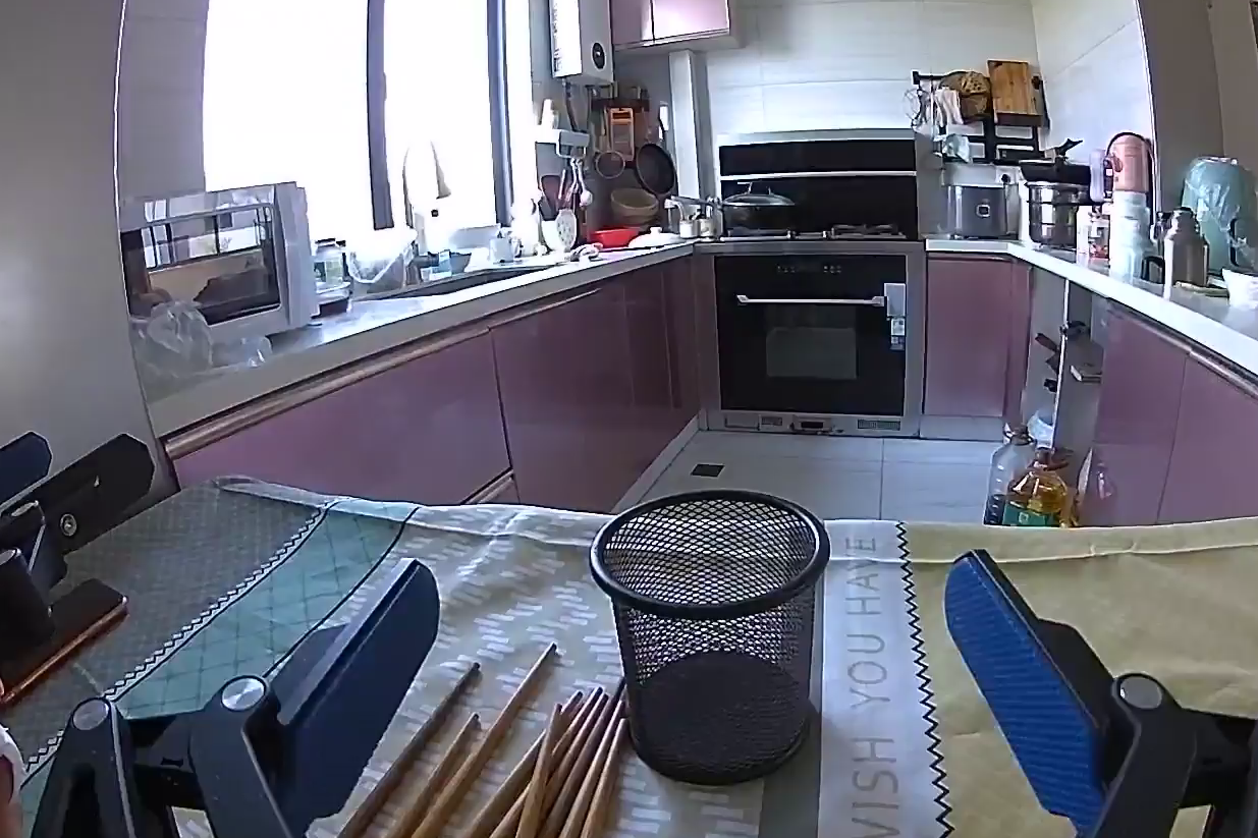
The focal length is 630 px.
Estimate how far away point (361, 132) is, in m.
1.595
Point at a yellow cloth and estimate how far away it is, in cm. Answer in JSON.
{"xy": [1202, 611], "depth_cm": 25.0}
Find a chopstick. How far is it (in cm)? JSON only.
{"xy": [427, 730], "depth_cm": 24.1}
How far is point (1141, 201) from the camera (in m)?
1.325
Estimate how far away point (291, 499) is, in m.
0.453
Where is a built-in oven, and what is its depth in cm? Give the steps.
Location: (817, 326)
Edges: (712, 332), (922, 338)
Span in pixels = √((922 - 712)² + (338 - 332)²) = 210 px
Real span ≈ 83.1 cm
Depth = focal length · real span / span in pixels = 630 · 83.1 / 210 = 249.3 cm
